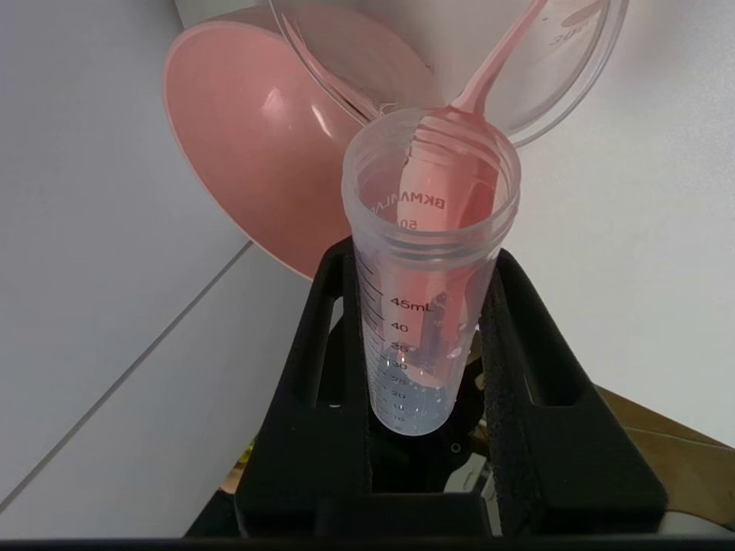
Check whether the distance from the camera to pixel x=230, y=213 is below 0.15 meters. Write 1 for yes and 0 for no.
0
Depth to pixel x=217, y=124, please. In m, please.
It's roughly 0.262 meters from the lens.
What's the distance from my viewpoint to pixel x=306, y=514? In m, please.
That's 0.065 meters.
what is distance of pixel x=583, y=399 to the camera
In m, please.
Close to 0.077 meters.
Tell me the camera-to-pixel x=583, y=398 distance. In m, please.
The camera is 0.077 meters from pixel x=583, y=398.
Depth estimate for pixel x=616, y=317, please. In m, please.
Roughly 0.290 meters.
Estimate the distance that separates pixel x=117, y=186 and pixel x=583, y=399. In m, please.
The distance is about 0.309 meters.
